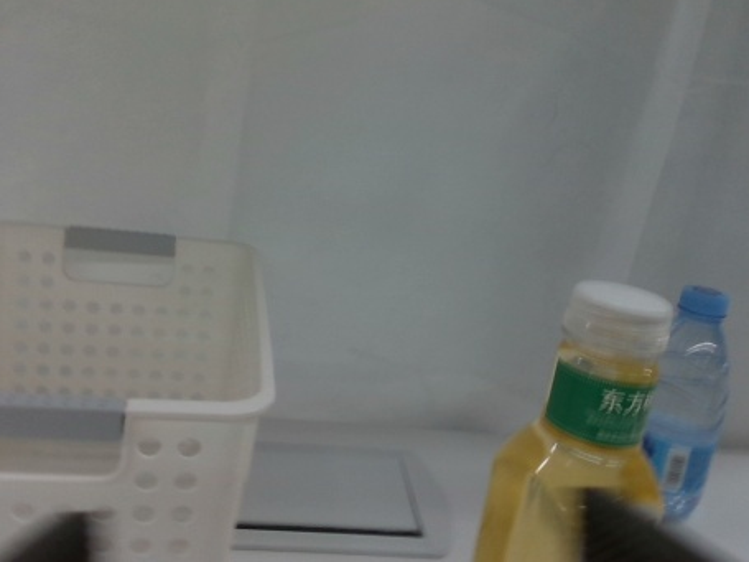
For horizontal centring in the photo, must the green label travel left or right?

left

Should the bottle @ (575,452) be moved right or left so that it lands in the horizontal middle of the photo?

left

